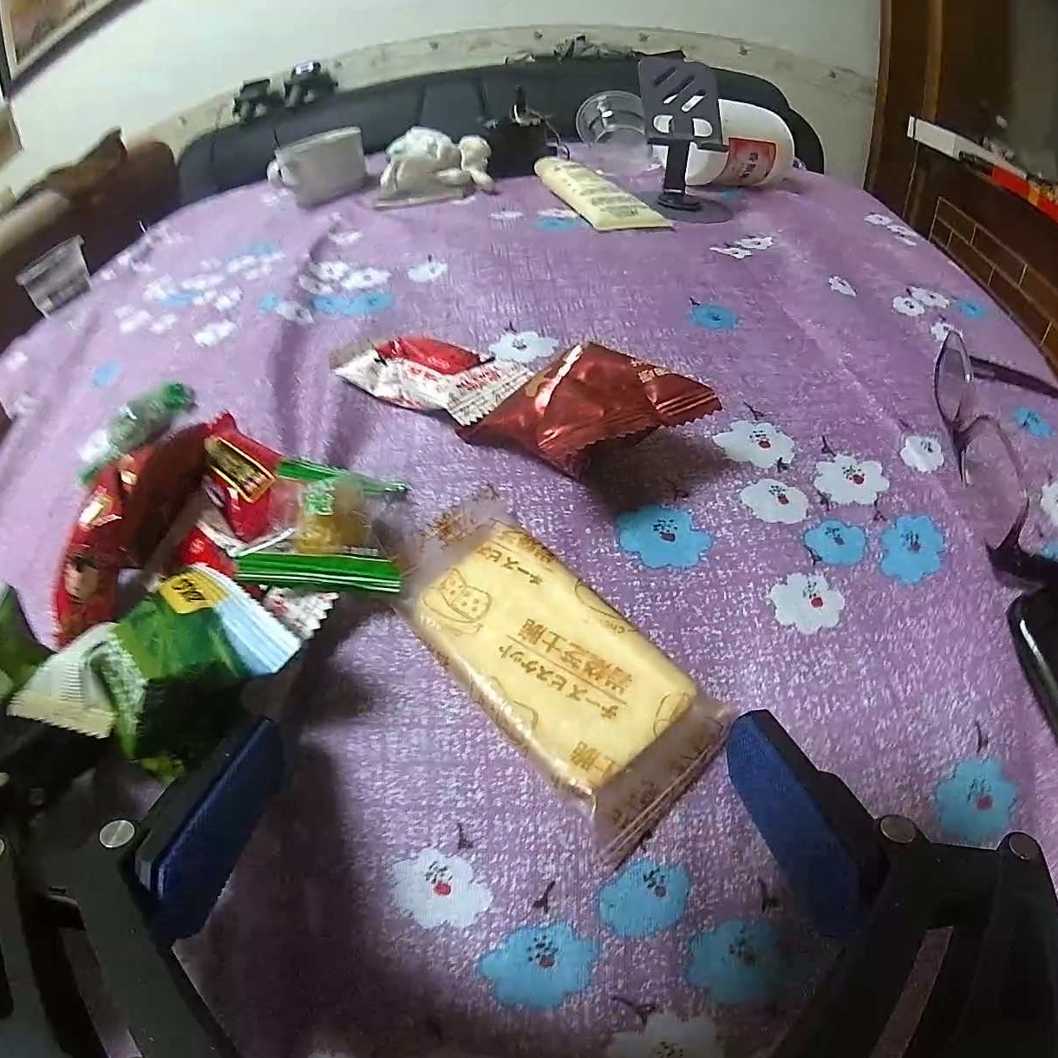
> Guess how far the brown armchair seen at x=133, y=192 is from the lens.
102.4 centimetres
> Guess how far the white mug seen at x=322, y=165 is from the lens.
36.7 centimetres
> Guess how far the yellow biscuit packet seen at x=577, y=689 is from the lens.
11.2 centimetres
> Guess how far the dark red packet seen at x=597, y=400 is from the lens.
13.7 centimetres
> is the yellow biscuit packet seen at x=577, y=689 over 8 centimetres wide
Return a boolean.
False
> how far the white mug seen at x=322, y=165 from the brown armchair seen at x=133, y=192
139.1 centimetres
